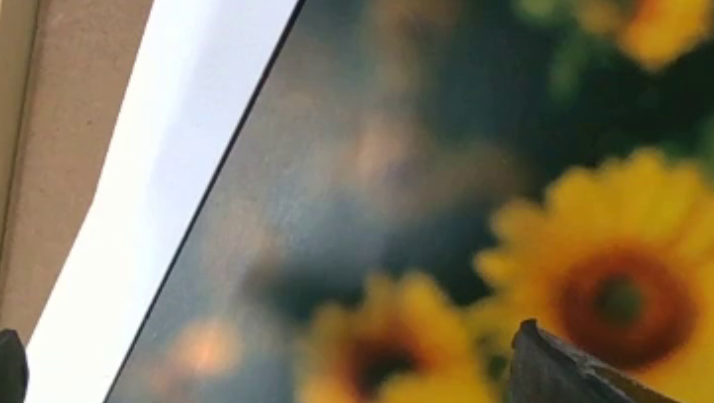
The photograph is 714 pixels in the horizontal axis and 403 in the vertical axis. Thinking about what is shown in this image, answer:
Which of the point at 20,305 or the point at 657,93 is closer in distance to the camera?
the point at 657,93

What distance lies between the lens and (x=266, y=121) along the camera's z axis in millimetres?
190

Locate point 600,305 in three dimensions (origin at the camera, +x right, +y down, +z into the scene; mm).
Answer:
(48, 21, 174)

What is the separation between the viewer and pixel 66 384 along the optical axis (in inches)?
8.10

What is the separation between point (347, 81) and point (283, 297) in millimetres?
49

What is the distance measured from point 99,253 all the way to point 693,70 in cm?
13.4

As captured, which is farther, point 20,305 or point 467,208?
point 20,305

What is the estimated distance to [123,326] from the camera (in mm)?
201

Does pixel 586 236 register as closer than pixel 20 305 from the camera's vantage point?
Yes

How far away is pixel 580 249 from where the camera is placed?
0.572 feet

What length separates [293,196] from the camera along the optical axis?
0.620 feet

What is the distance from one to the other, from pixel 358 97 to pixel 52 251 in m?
0.085

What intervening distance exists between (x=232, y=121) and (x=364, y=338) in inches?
2.23

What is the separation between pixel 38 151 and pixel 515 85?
0.372 feet

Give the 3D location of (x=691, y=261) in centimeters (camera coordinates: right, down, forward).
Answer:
(6.3, 1.2, 16.9)

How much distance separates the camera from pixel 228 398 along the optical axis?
195 millimetres

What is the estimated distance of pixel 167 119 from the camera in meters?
0.195

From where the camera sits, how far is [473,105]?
178 millimetres

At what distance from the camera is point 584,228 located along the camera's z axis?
0.174 meters

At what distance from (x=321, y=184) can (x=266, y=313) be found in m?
0.032

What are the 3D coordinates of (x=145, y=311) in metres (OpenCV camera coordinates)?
(-0.051, 0.026, 0.199)
